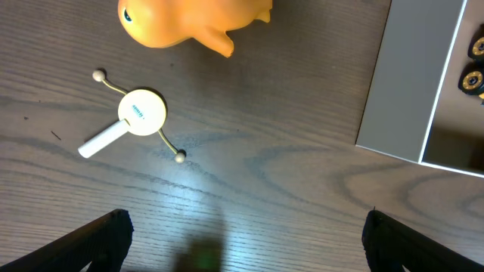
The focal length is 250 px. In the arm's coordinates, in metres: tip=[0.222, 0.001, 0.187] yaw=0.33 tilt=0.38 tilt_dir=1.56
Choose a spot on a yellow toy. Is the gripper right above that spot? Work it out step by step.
Yellow toy: pixel (162, 22)
Where the gripper would land: (220, 148)
Offset right in the image ≈ -0.053 m
Offset up in the image ≈ 0.119 m
Image right, in the arm's axes = (cos(yaw), sin(yaw)) = (cos(0.33), sin(0.33)) = (0.946, 0.324)
Image up, in the arm's axes = (-sin(yaw), cos(yaw)) = (-0.324, 0.946)
Move = offset right · image right + offset up · image up = -0.053 · (0.946, 0.324) + 0.119 · (-0.324, 0.946) = (-0.089, 0.095) m
Target = tip + move = (0.222, 0.001) + (-0.089, 0.095) = (0.133, 0.096) m
Distance to move = √((-0.089)² + 0.095²) = 0.130 m
Lined up (within 0.02 m)? 0.130 ≥ 0.02, so no
